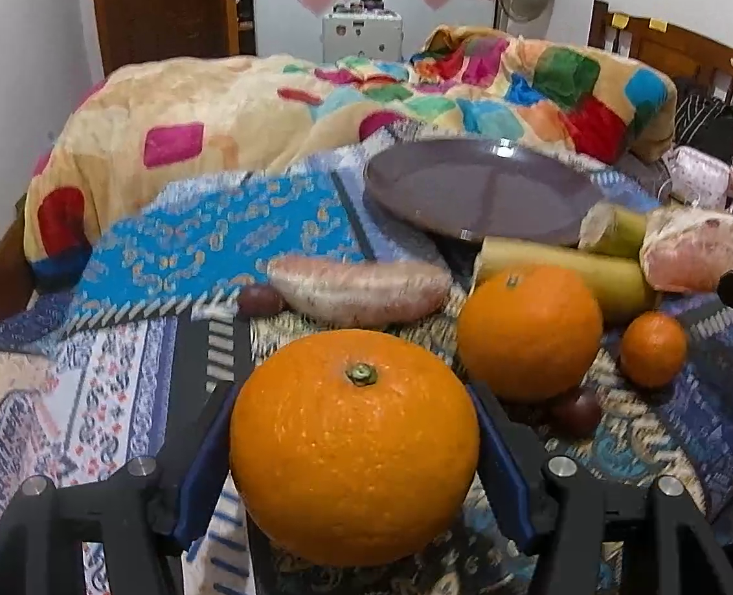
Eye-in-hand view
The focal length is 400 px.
(1) Camera distance of point (313,178)? Measure in centimeters. Return JSON.
Solution: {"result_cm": 32.6}
(2) depth from camera for point (419,241)
Measure in centimeters. Return JSON.
Solution: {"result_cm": 25.7}
(3) 60 cm — is point (432,224) closer than that to the camera? Return JSON.
Solution: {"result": true}
